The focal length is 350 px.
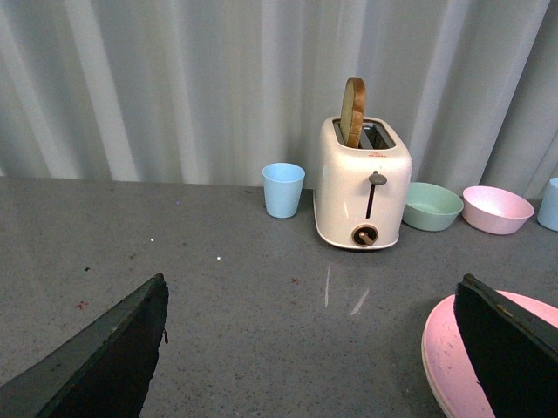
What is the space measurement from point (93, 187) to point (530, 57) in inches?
34.54

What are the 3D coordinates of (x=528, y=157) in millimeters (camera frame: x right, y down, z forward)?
(493, -112, 679)

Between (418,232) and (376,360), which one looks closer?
(376,360)

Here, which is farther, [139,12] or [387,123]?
[387,123]

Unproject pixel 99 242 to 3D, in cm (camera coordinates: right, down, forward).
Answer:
(-29.8, 4.7, 57.7)

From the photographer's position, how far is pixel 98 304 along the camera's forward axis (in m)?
0.459

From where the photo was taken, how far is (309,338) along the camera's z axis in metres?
0.420

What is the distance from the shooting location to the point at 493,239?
61.1cm

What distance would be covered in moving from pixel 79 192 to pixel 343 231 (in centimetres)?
55.5

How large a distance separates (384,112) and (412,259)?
30.2 centimetres

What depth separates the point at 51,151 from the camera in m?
0.727

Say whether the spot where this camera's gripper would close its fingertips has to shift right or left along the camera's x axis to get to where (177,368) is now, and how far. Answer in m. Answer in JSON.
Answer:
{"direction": "left", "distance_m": 0.120}

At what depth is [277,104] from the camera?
0.669 meters

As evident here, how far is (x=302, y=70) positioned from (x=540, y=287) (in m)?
0.529

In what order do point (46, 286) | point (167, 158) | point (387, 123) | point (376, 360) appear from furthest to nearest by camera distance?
1. point (167, 158)
2. point (387, 123)
3. point (46, 286)
4. point (376, 360)

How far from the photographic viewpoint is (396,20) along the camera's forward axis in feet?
1.949

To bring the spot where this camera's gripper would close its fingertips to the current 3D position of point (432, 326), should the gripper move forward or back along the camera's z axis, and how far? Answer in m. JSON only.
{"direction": "forward", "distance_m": 0.299}

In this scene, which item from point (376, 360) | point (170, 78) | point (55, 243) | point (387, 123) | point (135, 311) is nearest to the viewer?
point (135, 311)

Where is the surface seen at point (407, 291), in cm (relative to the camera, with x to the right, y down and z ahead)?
(18.3, 11.0, 49.3)

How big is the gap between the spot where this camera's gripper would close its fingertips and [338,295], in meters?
0.399

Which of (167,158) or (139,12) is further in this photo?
(167,158)

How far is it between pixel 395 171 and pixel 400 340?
0.731ft

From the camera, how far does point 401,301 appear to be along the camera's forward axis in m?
0.476

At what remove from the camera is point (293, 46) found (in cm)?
62.8

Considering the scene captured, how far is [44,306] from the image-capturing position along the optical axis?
452mm

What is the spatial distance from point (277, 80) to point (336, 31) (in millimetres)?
131

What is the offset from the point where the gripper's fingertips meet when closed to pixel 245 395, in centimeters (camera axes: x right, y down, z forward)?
(-4.3, 16.5, 25.4)
